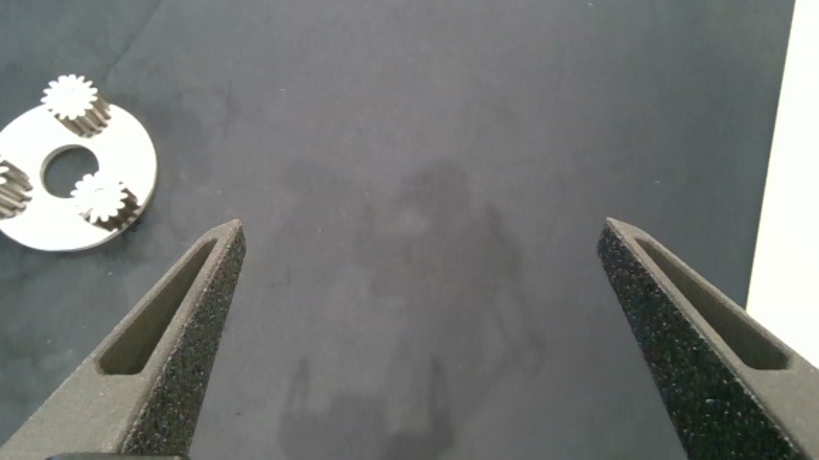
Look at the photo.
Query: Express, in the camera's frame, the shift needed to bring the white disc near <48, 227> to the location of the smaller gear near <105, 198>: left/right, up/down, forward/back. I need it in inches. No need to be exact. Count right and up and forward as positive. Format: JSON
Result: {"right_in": 2, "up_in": 1, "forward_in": -1}
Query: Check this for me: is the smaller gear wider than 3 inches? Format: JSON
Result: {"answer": false}
